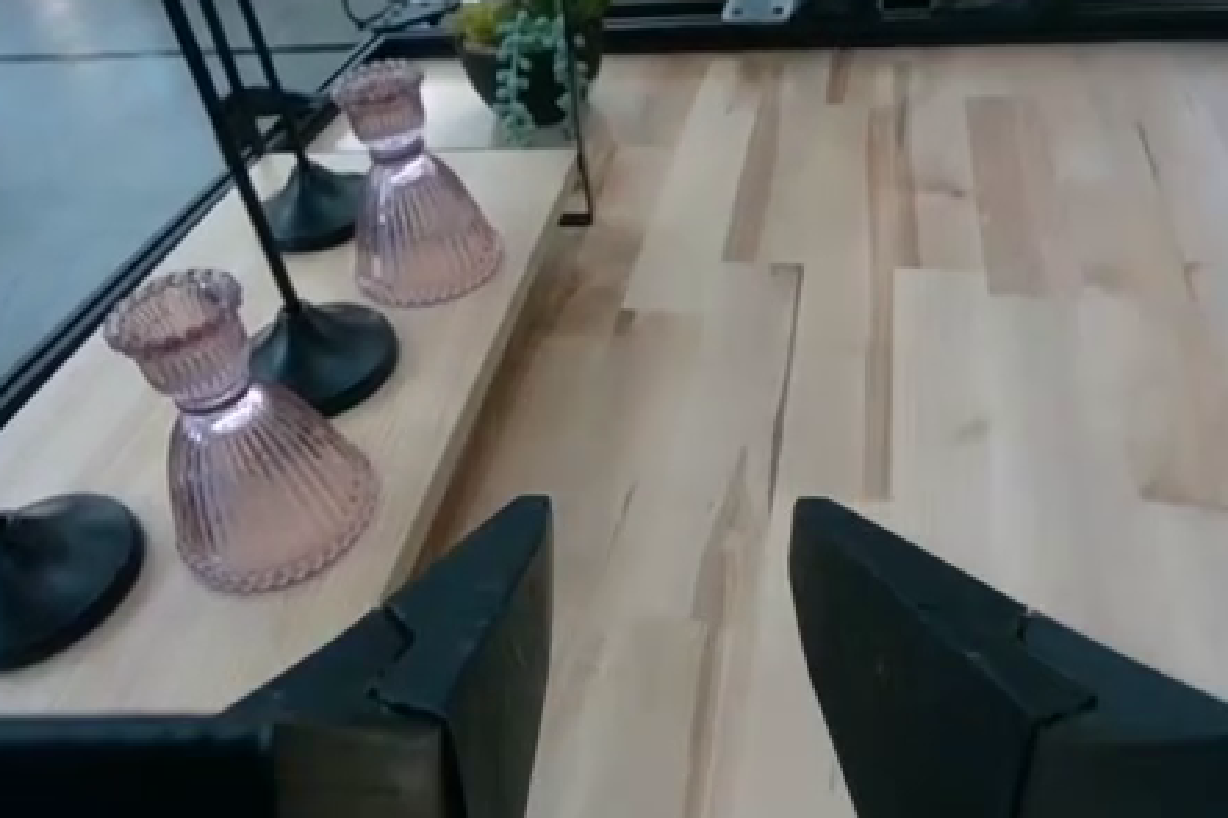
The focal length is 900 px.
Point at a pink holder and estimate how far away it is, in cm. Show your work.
Position in the image: (242, 436)
Edge pixels: (124, 302), (320, 571)
Apparent size = sqrt((320 - 124)**2 + (571 - 302)**2) = 333 px
True size ~ 10.2 cm
Depth = focal length * true size / apparent size = 900 * 10.2 / 333 = 27.6 cm
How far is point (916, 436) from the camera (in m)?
0.364
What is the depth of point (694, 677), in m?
0.296
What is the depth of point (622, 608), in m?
0.321
